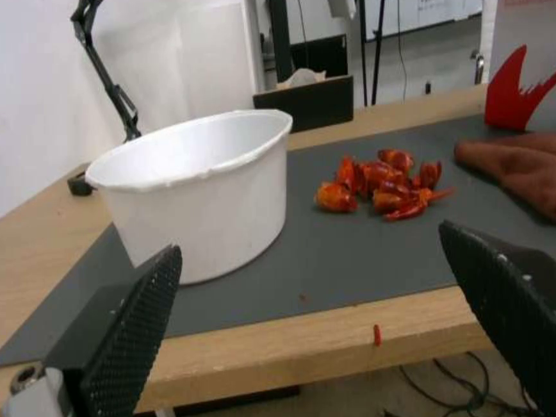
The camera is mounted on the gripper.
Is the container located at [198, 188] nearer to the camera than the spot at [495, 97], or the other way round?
The container located at [198, 188].
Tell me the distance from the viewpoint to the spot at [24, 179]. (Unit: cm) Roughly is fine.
83 centimeters.
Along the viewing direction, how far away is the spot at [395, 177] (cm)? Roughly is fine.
37 centimeters.
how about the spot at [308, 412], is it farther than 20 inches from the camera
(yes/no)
Yes.
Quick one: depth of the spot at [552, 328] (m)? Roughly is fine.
0.07 meters.
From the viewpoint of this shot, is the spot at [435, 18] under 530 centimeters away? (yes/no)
Yes.
